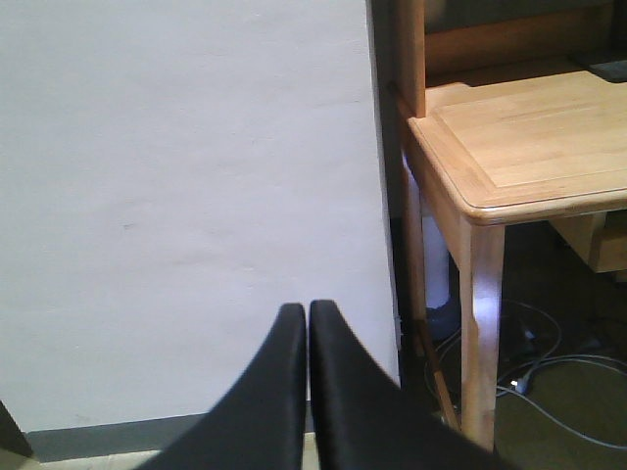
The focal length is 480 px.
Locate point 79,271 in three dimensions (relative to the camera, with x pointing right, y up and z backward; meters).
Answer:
(-0.419, -0.109, -0.917)

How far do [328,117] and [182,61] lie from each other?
0.775 ft

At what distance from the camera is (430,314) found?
130.3 cm

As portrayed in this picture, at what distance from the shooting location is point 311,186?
83.3 centimetres

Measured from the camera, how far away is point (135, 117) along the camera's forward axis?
0.768 meters

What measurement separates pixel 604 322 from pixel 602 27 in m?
0.803

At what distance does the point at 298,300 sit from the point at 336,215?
0.204m

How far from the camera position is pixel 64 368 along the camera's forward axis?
104.7cm

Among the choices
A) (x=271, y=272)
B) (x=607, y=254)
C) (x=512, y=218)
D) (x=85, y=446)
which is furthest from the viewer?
(x=85, y=446)

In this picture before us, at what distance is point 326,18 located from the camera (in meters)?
0.696

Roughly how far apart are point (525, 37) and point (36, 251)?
0.991m

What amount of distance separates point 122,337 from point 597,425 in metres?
1.041

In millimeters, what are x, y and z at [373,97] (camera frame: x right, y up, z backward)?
(109, 181, -755)

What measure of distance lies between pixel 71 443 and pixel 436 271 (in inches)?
39.04

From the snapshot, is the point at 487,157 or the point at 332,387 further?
the point at 487,157

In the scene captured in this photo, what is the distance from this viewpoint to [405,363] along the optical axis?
3.995 ft

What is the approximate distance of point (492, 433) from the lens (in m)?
0.742

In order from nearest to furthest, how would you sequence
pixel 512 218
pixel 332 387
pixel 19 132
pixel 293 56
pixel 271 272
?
1. pixel 332 387
2. pixel 512 218
3. pixel 293 56
4. pixel 19 132
5. pixel 271 272

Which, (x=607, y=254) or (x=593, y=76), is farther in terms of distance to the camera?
(x=593, y=76)

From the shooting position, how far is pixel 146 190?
0.833 meters

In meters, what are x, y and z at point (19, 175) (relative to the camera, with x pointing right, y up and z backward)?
(-0.474, 0.064, -0.816)

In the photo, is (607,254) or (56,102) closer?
(607,254)

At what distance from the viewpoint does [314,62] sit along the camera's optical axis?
0.727m
